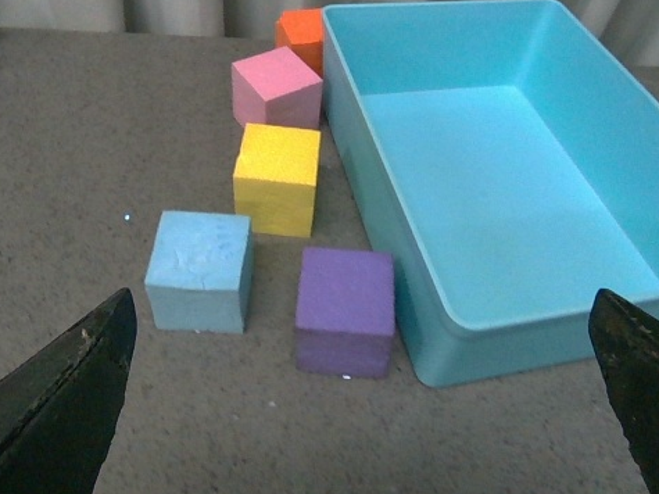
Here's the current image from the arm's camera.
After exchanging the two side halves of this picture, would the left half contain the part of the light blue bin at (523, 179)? yes
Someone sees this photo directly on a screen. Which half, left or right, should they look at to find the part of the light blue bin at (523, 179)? right
